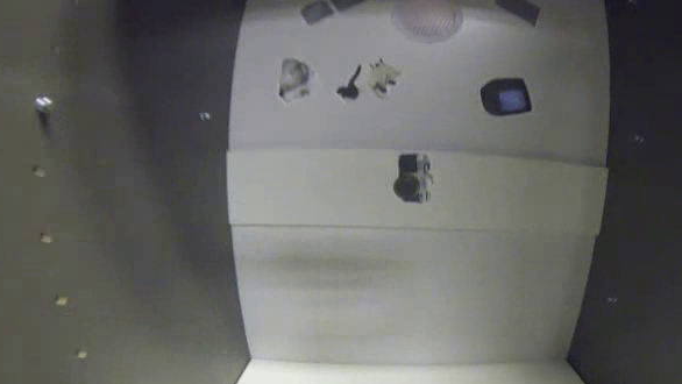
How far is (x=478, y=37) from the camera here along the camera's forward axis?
30.2 cm

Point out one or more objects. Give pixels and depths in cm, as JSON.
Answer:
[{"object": "dark fixture", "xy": [413, 178], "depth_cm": 31.6}]

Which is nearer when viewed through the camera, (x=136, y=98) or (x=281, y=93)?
(x=136, y=98)

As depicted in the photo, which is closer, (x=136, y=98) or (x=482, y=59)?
(x=136, y=98)

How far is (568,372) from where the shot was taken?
286 mm

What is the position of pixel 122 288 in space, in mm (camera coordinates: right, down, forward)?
(-128, 53, 188)

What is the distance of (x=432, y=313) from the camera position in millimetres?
326

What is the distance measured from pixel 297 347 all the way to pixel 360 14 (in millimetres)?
364

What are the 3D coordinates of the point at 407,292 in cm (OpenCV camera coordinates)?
(5.9, 10.3, 32.6)

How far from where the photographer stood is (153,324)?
0.694 ft

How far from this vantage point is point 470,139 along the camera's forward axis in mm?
310

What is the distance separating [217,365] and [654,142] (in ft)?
1.358

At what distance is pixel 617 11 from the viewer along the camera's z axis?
10.04 inches

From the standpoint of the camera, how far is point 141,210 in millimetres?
214

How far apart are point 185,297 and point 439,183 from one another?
0.744ft

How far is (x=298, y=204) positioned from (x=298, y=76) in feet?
0.426

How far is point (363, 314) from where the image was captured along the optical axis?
0.334 metres
